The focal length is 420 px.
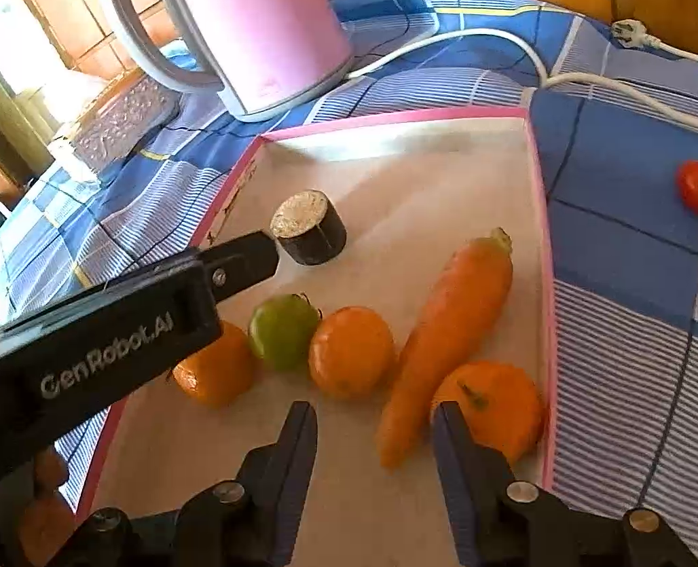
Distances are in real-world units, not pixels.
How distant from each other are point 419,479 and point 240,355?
9.3 centimetres

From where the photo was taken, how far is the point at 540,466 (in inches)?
4.35

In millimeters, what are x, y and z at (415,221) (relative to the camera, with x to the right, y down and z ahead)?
(36, -33, 222)

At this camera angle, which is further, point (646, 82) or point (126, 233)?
point (126, 233)

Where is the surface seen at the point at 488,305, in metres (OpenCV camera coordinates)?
(0.053, 0.008, 0.154)

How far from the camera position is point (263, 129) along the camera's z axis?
1.184 ft

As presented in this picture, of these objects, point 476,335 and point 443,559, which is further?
point 476,335

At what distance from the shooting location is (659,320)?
14.7 cm

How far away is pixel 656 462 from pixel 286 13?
397 millimetres

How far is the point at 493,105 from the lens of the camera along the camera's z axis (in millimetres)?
254

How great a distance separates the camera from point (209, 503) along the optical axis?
2.78 inches

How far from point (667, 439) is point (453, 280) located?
10.9 centimetres

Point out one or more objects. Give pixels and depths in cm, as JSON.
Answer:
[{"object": "pink-rimmed tray", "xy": [546, 261], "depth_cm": 14.9}]

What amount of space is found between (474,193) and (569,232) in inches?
2.23

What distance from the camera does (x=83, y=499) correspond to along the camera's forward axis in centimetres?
14.8

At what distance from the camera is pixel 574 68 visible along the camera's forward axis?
0.27 m

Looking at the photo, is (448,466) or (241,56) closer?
(448,466)

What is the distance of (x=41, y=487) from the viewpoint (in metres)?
0.08
